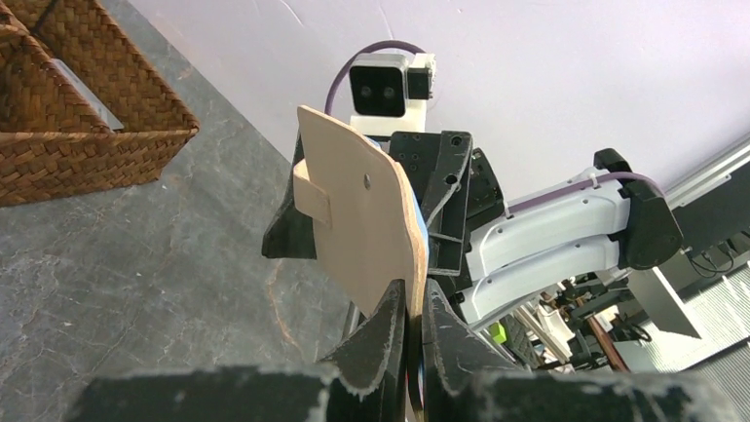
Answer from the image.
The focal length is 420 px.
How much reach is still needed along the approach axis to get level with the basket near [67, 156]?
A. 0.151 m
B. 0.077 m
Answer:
A
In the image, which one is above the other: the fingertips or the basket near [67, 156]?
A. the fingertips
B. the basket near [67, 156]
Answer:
B
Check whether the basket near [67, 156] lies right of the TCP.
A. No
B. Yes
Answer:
A
